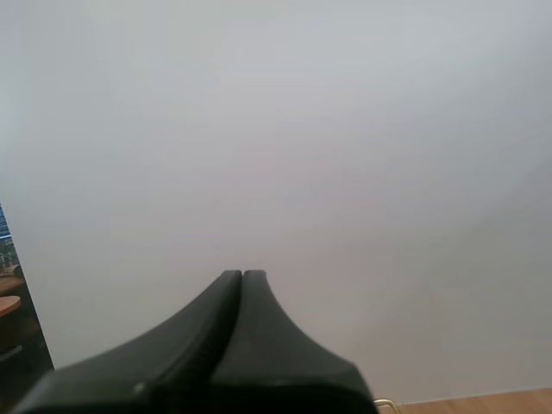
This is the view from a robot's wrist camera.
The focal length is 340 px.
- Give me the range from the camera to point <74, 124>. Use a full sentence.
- Point <74, 124> appears at a camera distance of 50.7 centimetres.
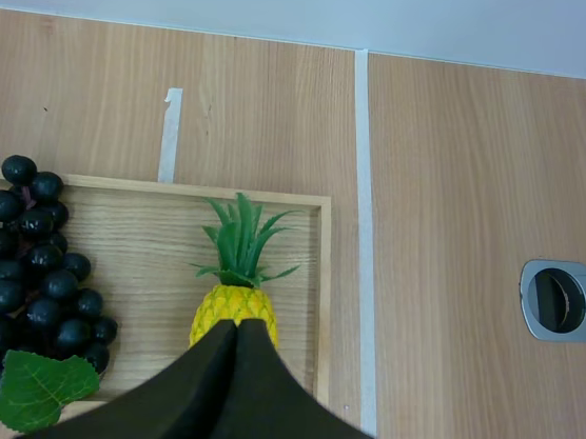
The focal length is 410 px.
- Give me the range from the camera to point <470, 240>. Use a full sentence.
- Point <470, 240> appears at a camera distance of 35.5 centimetres.
